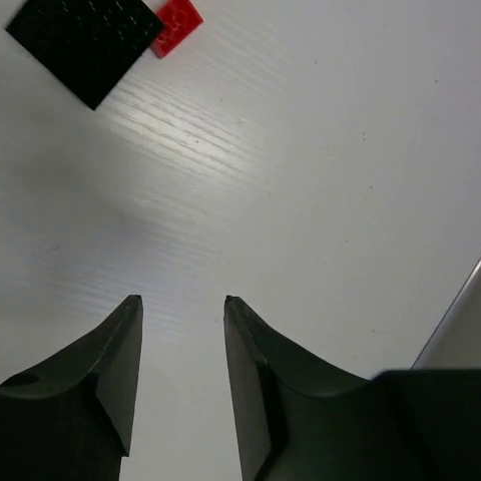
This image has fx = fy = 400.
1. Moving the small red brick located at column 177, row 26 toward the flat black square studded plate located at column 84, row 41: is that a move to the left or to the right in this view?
left
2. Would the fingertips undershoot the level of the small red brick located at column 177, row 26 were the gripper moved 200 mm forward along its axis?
no
